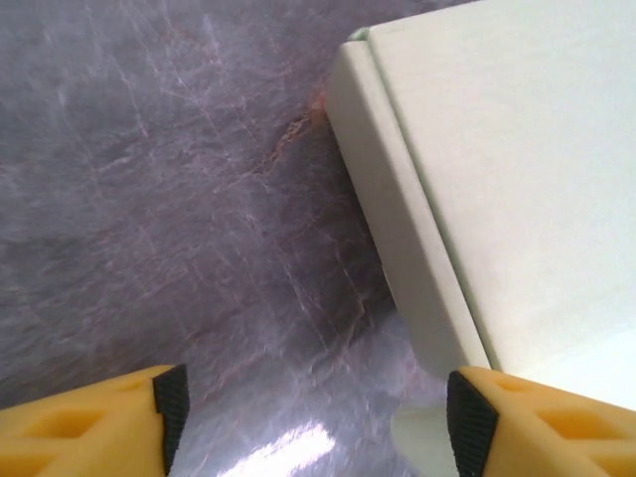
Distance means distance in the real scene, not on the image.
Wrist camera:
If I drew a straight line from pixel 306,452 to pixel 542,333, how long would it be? 8.2cm
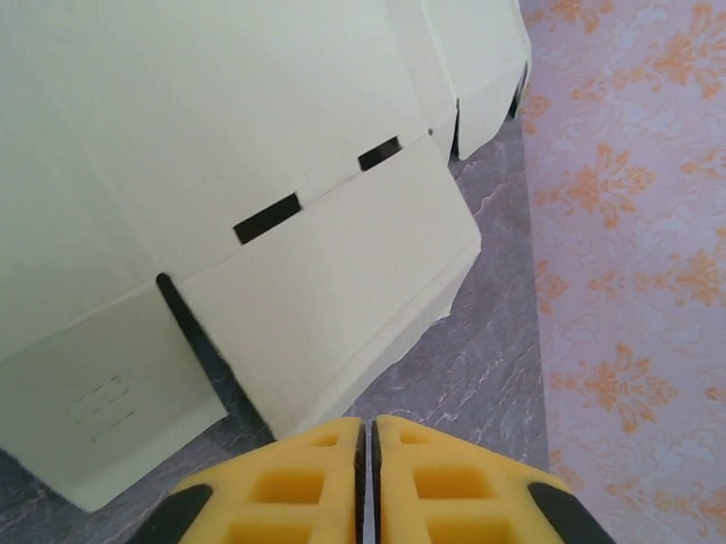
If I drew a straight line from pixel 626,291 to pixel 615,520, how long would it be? 15.4cm
